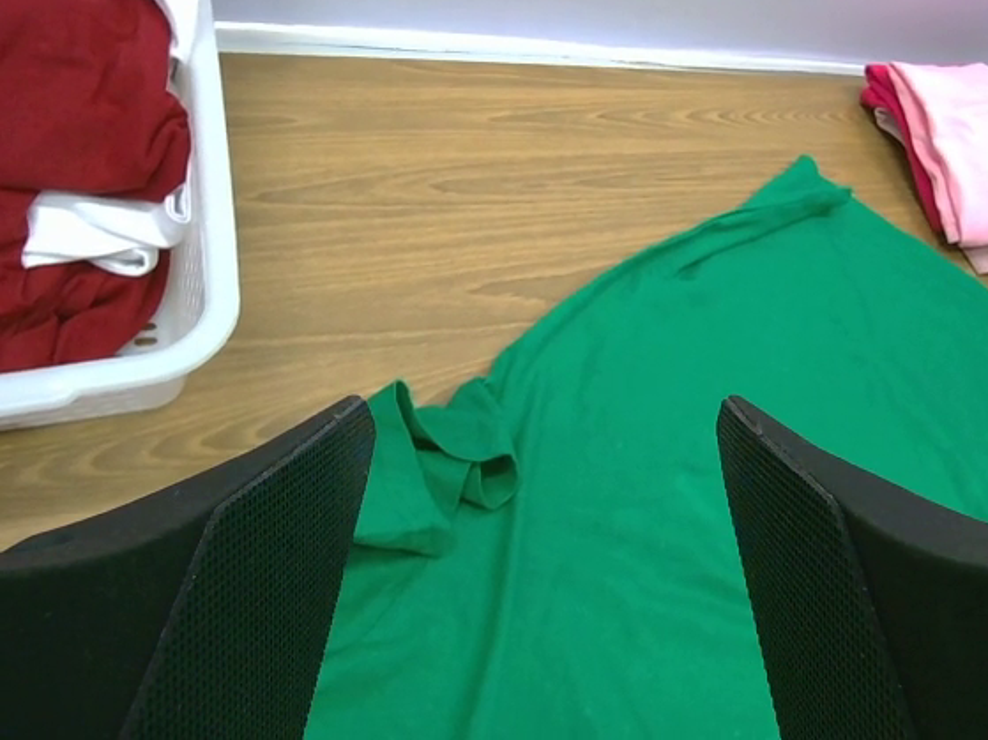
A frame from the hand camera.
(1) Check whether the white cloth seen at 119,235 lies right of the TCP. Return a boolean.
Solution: false
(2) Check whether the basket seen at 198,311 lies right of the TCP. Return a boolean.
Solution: false
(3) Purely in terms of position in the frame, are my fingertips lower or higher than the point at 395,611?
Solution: higher
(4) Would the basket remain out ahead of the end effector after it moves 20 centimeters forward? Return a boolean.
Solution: false
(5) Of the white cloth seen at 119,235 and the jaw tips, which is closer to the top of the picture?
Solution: the white cloth seen at 119,235
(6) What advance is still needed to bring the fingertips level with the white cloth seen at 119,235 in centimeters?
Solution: 18.3 centimeters
